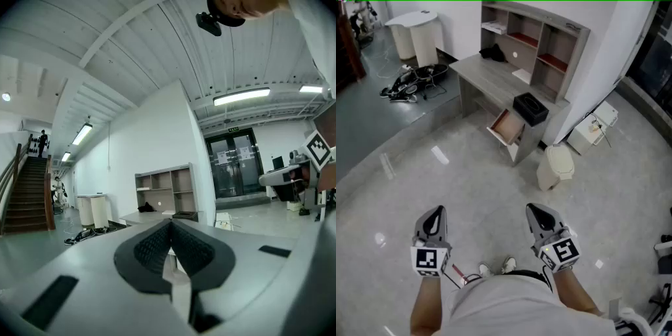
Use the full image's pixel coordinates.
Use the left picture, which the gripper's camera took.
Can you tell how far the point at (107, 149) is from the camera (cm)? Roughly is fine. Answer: Approximately 229 centimetres.
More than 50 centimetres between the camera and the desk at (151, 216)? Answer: Yep
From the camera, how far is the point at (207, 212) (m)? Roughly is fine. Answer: Maybe 1.20 metres.
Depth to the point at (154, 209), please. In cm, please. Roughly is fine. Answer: 148 centimetres, roughly.
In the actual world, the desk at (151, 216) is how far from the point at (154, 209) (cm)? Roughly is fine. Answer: ~26 centimetres
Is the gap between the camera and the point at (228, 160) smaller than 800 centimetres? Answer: Yep
